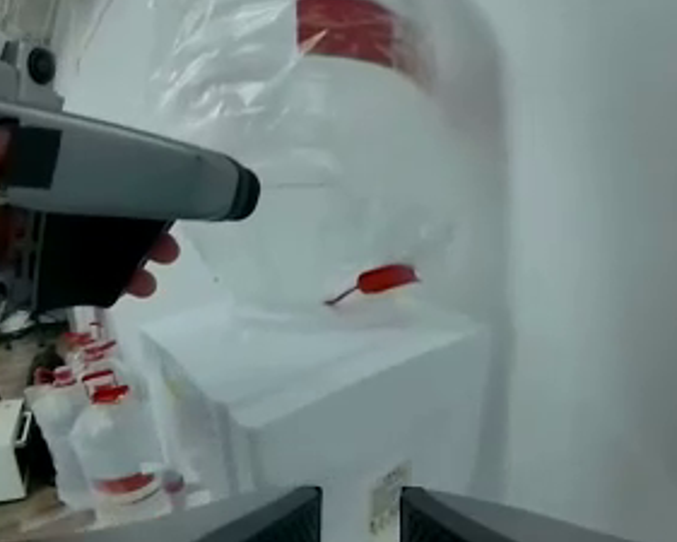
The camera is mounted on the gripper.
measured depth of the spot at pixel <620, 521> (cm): 27.9
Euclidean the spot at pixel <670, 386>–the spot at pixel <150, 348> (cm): 50.4
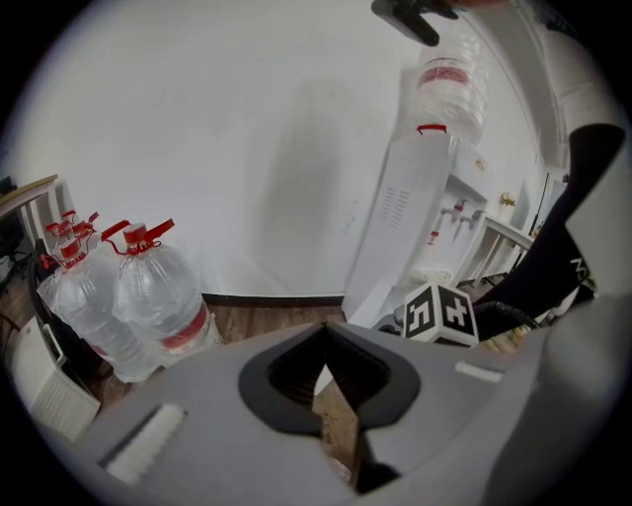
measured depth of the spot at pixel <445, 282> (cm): 41.0
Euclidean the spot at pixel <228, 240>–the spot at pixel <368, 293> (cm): 58.5
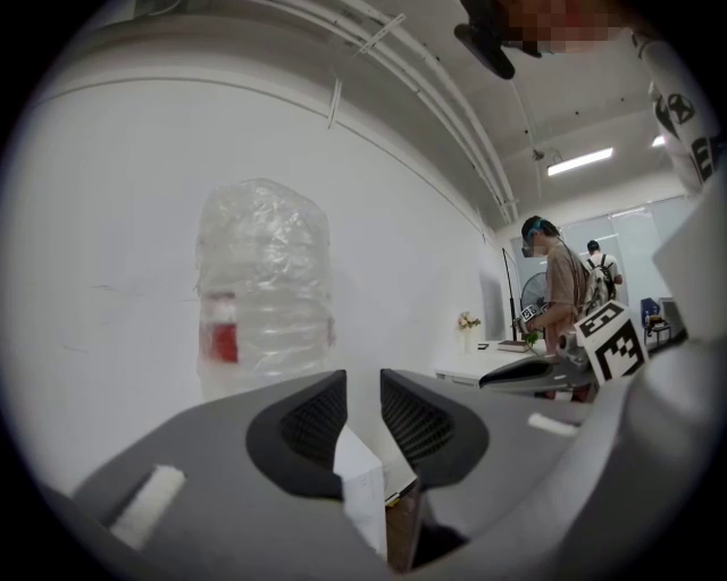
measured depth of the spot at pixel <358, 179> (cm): 73.6
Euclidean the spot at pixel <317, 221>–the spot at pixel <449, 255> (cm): 117.6
